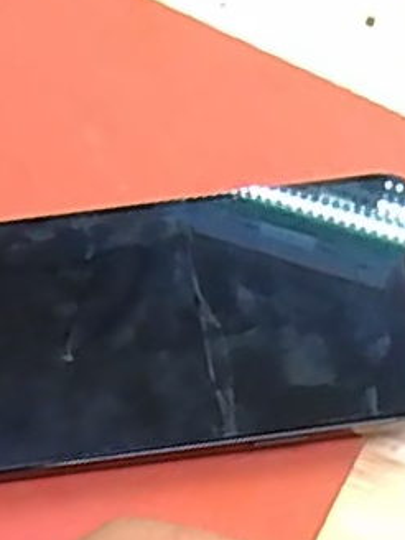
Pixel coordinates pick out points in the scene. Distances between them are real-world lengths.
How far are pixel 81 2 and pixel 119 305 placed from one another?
121mm

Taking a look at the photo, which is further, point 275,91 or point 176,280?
point 275,91

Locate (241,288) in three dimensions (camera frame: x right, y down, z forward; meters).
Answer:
(0.011, 0.006, 0.291)

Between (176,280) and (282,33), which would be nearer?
(176,280)

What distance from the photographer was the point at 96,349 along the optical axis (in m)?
0.280

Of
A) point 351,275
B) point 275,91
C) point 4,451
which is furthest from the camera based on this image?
point 275,91

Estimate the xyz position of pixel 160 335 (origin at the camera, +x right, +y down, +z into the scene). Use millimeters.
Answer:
(-12, 19, 283)

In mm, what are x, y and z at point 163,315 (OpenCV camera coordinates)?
(-11, 13, 286)

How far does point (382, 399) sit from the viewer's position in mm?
278

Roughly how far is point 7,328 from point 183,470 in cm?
6.5

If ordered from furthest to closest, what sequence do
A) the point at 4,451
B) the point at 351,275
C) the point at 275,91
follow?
the point at 275,91
the point at 351,275
the point at 4,451

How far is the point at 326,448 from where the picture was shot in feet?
0.936

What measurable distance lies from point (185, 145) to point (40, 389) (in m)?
0.095

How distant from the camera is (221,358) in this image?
0.922ft

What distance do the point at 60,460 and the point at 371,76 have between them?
17.3 cm

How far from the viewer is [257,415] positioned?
0.275m

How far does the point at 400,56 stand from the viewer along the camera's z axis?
356 mm

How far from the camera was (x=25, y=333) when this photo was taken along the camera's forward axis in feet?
0.928

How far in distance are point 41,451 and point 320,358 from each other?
82 millimetres

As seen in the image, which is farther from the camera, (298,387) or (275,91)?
(275,91)

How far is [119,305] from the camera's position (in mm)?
287

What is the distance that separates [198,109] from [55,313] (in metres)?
0.089

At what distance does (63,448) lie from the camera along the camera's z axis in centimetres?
26.8
